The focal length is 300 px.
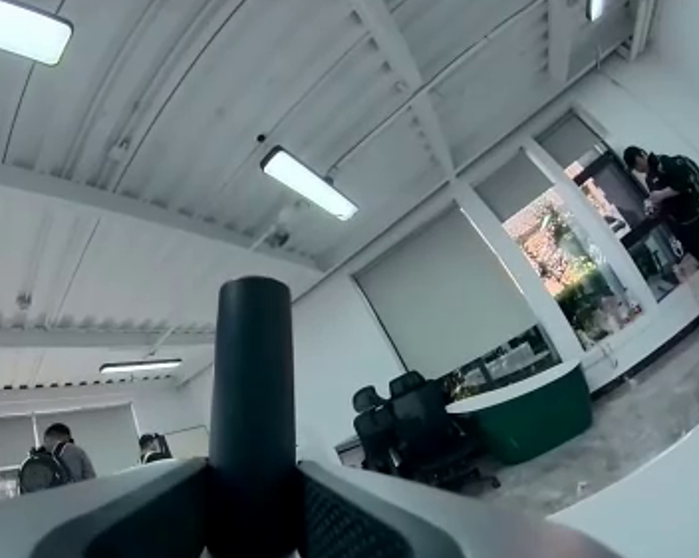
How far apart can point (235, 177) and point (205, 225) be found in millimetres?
471

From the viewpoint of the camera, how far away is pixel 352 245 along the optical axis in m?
3.733

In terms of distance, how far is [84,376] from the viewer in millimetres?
3058

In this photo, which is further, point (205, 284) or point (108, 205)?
point (205, 284)

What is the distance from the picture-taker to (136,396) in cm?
367.6

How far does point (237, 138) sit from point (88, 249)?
1.421 metres

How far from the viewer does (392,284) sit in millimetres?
3824

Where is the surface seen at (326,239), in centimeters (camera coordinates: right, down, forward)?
(-25.5, -46.6, 353.0)

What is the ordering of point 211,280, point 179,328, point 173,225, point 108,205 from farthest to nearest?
point 179,328 → point 211,280 → point 173,225 → point 108,205

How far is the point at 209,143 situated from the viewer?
1.729 m

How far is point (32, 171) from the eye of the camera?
104.0 cm

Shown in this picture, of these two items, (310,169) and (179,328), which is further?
(179,328)

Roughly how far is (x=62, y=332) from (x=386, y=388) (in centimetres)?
372.6

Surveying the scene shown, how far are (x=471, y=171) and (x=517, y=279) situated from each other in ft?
4.217

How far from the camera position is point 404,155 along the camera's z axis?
116.96 inches

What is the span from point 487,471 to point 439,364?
1.315 m

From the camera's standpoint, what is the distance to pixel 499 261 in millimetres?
3388

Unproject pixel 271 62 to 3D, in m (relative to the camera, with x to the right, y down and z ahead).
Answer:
(-0.371, -1.271, 1.531)

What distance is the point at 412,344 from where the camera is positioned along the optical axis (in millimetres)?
3615

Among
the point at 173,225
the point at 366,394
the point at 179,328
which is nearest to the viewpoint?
the point at 173,225

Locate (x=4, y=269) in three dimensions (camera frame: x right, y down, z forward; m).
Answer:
(-2.471, -0.174, 1.263)

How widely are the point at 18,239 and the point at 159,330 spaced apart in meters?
2.240

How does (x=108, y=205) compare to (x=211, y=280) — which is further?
(x=211, y=280)
